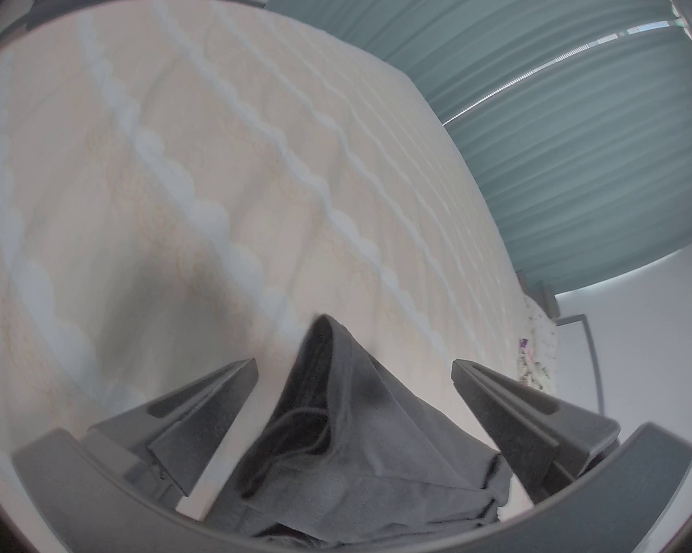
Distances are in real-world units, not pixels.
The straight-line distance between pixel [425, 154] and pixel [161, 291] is 450 mm.
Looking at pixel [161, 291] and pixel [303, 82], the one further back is pixel [303, 82].
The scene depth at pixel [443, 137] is 663 mm.
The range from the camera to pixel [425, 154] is 365 mm.
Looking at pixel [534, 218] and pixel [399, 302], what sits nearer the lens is pixel [399, 302].
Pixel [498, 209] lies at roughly 1278 mm from the camera.
